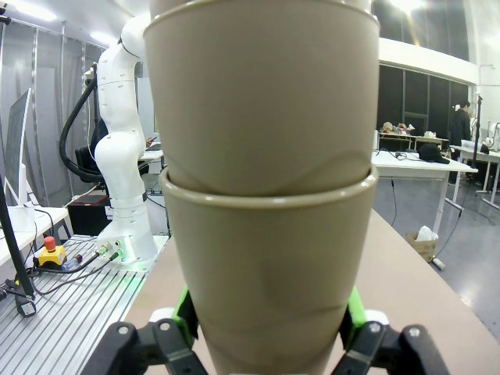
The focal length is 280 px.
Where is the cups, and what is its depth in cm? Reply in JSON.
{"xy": [266, 266], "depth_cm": 7.8}
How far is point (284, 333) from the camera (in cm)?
9.1
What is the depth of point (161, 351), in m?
0.082
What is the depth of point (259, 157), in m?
0.067
